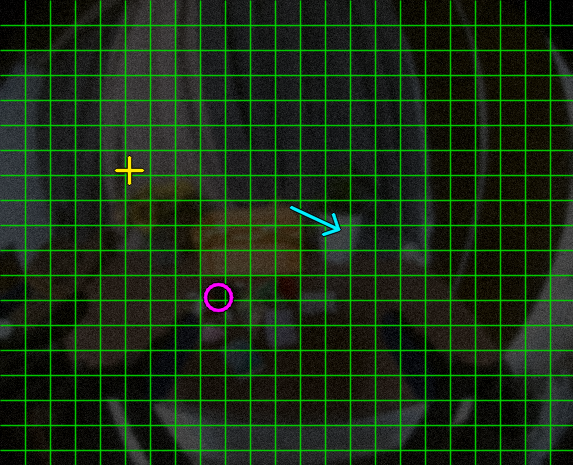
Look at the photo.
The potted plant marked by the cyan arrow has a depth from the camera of 588 mm.
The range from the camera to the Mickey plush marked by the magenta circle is 443 mm.
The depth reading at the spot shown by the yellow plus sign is 614 mm.
